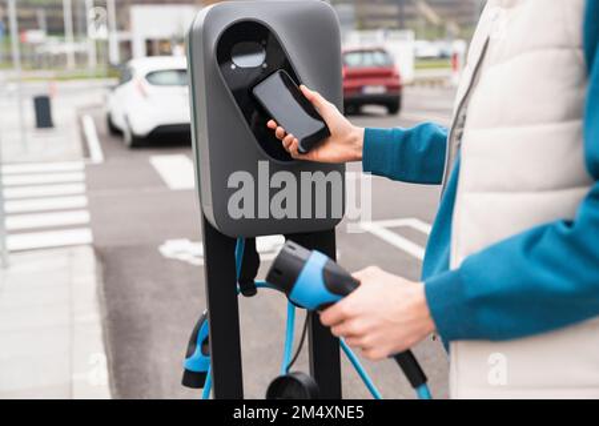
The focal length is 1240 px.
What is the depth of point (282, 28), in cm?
223.8
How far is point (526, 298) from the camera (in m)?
1.69
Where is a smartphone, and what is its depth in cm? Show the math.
Position in the image: (290, 109)
Edges: (265, 79), (318, 141)
Apparent size = √((318 - 265)² + (141 - 79)²) = 82 px
Actual size ≈ 14.5 cm
Depth = focal length × actual size / apparent size = 1240 × 14.5 / 82 = 219.3 cm
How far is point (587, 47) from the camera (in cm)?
169.3
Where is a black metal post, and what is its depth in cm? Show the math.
Position in the image: (222, 313)
Edges: (202, 214), (229, 398)
Apparent size = √((229 - 202)² + (398 - 214)²) = 186 px
Actual size ≈ 35.5 cm
Depth = focal length × actual size / apparent size = 1240 × 35.5 / 186 = 236.7 cm
